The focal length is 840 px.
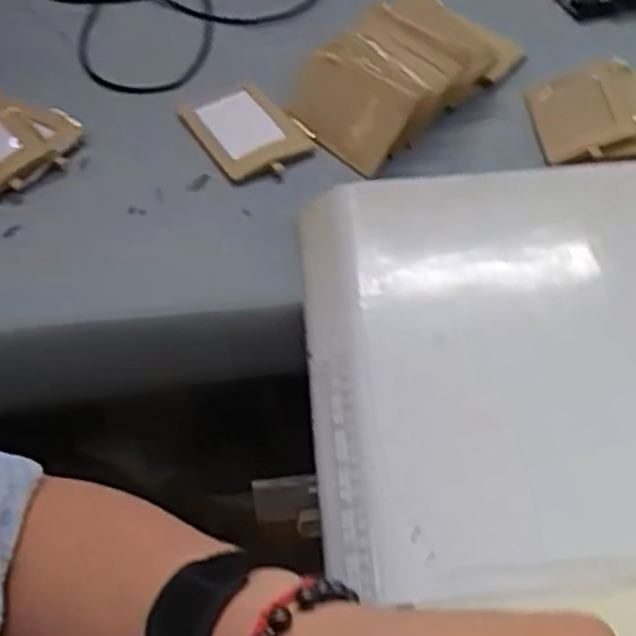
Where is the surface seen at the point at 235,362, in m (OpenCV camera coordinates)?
(-0.060, 0.032, 0.621)

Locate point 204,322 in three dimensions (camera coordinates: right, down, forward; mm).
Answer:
(-78, 3, 590)

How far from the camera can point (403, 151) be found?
0.699 m

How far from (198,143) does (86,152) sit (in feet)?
0.292

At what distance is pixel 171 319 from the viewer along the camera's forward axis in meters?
0.588

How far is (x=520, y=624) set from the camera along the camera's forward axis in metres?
0.239

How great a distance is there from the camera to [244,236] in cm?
61.7

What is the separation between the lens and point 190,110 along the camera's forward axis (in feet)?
2.289

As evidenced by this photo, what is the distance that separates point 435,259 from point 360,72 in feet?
0.705

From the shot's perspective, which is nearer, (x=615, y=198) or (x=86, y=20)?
(x=615, y=198)

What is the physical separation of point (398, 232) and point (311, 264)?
0.064 m

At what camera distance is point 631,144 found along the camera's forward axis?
639 mm

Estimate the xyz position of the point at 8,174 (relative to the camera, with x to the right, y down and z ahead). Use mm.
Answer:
(-232, -108, 651)

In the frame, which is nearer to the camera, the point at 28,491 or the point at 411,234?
the point at 28,491

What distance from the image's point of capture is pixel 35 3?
82.1 centimetres

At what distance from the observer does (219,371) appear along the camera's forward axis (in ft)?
2.066

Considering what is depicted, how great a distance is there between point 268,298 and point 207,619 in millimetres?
323

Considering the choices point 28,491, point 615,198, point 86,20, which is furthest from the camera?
point 86,20

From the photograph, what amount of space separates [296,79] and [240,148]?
0.289ft

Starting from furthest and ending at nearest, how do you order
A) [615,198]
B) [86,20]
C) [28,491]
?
[86,20] → [615,198] → [28,491]

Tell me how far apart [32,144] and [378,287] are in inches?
12.05

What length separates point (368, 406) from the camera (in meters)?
0.500
